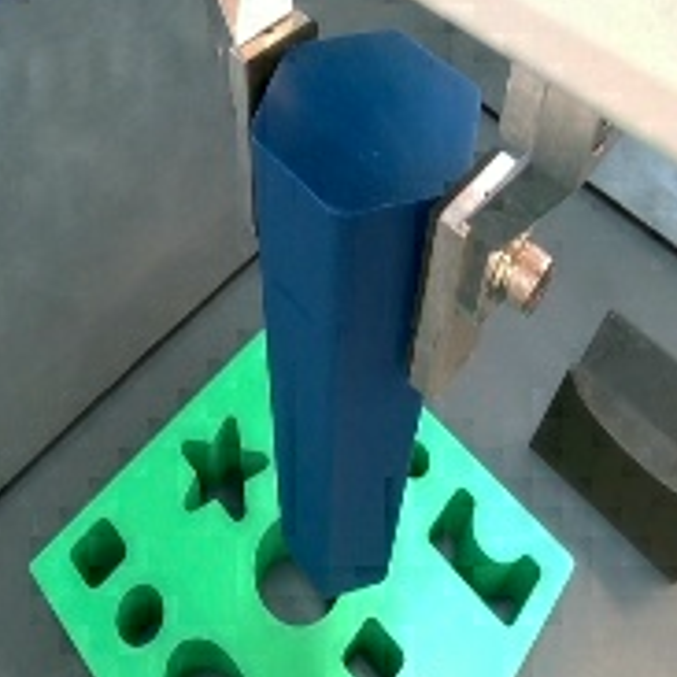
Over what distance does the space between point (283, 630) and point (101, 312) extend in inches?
8.86

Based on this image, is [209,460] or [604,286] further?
[604,286]

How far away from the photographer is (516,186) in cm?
11.2

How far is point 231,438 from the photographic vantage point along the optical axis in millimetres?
381

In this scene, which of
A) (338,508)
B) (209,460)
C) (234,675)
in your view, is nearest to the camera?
(338,508)

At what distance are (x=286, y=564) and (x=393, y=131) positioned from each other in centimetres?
28.7

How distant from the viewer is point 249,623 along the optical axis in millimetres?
311

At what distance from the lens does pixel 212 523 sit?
0.337m

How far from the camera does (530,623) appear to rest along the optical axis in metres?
0.325

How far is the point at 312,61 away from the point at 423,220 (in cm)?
4.3

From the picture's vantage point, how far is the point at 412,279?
5.39 inches

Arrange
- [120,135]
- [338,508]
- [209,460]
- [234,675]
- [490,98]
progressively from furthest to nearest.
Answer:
1. [490,98]
2. [120,135]
3. [209,460]
4. [234,675]
5. [338,508]

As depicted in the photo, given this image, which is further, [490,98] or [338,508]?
[490,98]

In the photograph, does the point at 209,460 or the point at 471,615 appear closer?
the point at 471,615

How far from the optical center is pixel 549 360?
480mm

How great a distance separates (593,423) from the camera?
0.385 metres

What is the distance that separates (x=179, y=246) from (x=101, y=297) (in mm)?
69

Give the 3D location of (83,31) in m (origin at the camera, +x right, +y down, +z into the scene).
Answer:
(-0.219, -0.197, 0.499)

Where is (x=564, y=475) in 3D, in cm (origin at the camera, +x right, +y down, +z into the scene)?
(16.6, 7.6, 42.7)

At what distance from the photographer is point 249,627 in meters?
0.310

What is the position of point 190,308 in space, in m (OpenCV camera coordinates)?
(-0.119, -0.017, 0.463)

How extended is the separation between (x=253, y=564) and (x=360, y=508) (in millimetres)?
153

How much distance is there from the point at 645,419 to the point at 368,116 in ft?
1.320
